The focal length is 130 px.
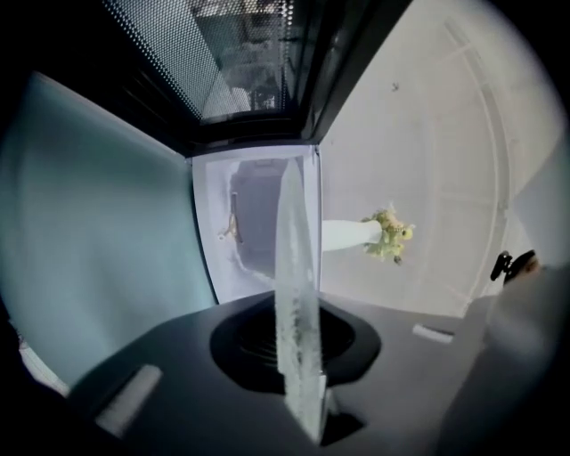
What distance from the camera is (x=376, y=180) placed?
3.07m

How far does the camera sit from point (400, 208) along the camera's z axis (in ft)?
8.05

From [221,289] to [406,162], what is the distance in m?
3.51

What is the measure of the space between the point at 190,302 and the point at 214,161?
10.23 inches

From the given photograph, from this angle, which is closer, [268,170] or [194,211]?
[194,211]

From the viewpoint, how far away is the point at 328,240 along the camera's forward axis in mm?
373

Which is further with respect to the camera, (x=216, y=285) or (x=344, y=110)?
(x=344, y=110)

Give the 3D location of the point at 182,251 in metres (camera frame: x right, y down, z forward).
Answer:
(-0.181, 0.044, 0.194)

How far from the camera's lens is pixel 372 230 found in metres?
0.38

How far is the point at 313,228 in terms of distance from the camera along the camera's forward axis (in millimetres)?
249

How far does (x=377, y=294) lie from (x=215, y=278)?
4.15 meters

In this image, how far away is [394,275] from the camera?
2.59 m

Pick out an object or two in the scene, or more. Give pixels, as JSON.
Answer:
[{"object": "plate", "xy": [294, 286]}]

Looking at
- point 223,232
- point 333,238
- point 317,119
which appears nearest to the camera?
point 317,119

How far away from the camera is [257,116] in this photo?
0.456 feet

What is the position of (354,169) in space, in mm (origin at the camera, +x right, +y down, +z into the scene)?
(2135, -1811, 3874)

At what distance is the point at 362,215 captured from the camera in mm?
3793

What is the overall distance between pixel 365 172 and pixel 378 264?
103.20 inches
